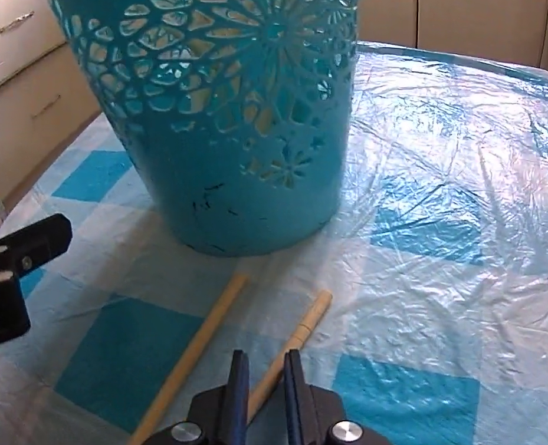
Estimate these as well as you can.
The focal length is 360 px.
how far between pixel (108, 45) and pixel (330, 263)
I need it in centimeters. 12.3cm.
How far is pixel (466, 115) from where the picture was taken (centimeters)? 24.2cm.
Which one is farther, camera-wise: pixel (344, 276) or pixel (408, 131)? Pixel (408, 131).
Quick check: how far is pixel (408, 131) from pixel (167, 20) (centimeters)? 18.5cm.
I'd like the distance from the camera to pixel (108, 45). I need it in centimeters. 9.4cm.
